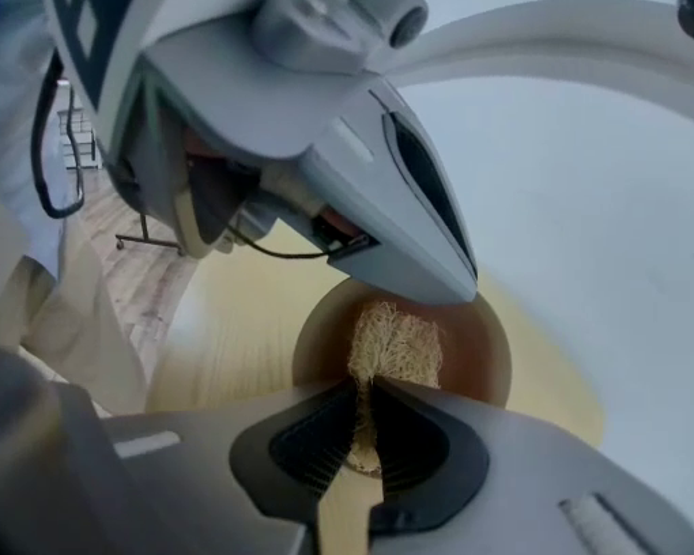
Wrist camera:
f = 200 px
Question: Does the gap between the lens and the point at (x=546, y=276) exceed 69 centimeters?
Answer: No.

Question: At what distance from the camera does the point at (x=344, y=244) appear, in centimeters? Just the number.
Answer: 8.0

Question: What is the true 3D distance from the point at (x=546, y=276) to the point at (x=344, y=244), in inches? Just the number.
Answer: 19.4

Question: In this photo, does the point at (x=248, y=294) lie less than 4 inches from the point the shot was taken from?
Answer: No.

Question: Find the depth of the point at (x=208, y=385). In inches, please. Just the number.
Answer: 4.5

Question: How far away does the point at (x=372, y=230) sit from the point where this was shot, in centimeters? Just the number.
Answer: 6.3

